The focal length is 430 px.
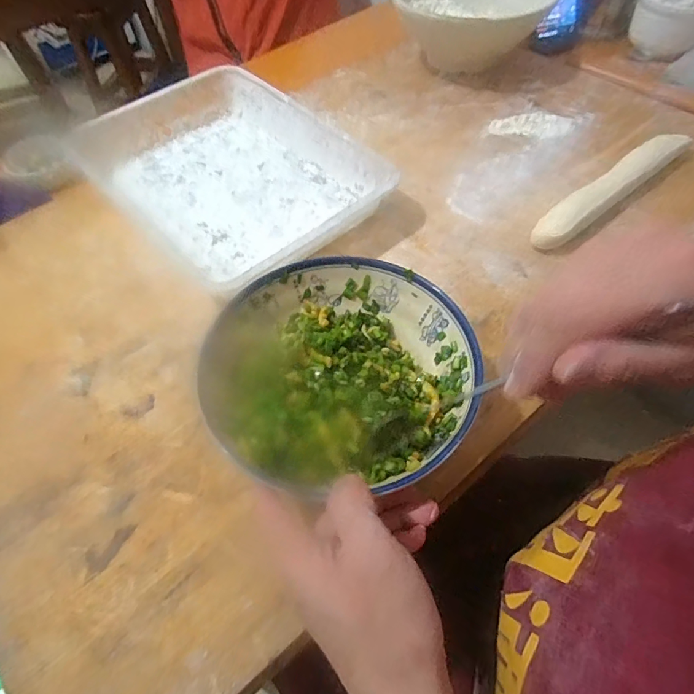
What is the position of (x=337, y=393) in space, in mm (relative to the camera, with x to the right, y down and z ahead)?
(-7, 31, 273)

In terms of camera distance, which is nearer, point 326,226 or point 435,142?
point 326,226

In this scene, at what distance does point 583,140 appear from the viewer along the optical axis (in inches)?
21.93

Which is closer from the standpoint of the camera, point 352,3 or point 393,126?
point 393,126

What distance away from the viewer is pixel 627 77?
2.178 ft

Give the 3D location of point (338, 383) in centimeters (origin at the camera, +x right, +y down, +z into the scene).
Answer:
(-0.6, 2.5, 28.4)

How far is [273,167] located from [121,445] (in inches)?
14.22

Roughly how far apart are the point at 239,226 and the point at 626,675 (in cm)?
45.8

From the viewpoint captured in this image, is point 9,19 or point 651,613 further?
point 9,19

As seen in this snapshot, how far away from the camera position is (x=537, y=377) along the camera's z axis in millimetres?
186

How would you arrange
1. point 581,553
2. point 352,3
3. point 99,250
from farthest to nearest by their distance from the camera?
point 352,3 → point 99,250 → point 581,553

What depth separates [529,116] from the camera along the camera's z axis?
0.572 metres

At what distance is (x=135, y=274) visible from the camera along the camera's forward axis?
0.439m

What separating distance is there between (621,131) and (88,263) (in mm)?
642

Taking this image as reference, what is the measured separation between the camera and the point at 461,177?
517 mm

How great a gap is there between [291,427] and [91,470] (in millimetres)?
171

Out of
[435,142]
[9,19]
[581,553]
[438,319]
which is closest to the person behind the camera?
[581,553]

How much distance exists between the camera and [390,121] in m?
0.591

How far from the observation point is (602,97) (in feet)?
2.040

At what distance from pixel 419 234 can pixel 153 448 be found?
0.328 m

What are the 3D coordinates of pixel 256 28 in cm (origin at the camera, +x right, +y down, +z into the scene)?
(-20.8, -71.4, 101.9)

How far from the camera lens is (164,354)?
1.264 ft

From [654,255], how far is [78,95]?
272.8cm
